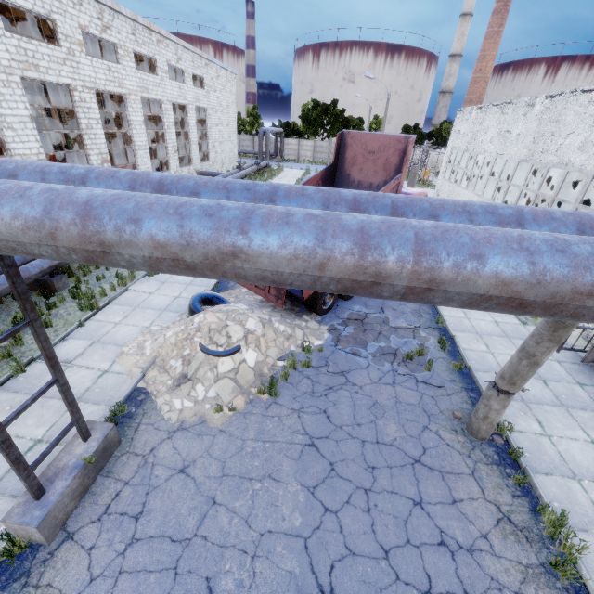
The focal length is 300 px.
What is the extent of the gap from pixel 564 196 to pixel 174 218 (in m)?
27.7

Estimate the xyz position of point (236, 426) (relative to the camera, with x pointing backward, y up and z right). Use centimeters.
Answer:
(-663, -289, -136)

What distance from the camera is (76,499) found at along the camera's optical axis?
5.05 m

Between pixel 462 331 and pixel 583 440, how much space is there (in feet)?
13.9

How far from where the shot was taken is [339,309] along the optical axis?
36.6ft

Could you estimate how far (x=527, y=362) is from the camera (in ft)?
17.7

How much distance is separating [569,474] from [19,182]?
32.1ft

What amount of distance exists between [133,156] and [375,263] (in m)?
24.6

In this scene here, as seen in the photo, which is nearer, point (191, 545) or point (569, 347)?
point (191, 545)

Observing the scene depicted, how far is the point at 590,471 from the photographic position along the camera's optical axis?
6.28 meters

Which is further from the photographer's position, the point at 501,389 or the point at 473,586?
the point at 501,389

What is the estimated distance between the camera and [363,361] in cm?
878

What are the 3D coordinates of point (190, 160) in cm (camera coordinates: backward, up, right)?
(-2923, 1348, -1046)

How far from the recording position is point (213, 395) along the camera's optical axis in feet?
23.8

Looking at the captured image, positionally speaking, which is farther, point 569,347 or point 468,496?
point 569,347

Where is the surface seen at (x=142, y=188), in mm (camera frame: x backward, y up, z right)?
(-2850, 1037, -1483)

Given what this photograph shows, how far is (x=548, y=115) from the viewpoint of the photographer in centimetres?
1376

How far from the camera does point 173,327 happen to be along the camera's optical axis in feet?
29.8

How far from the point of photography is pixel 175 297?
11188 mm

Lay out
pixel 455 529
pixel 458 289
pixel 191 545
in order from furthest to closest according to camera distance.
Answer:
pixel 455 529
pixel 191 545
pixel 458 289

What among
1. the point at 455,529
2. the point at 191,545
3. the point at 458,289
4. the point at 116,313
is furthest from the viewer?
the point at 116,313

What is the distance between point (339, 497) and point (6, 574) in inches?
202

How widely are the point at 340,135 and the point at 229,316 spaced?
867 cm
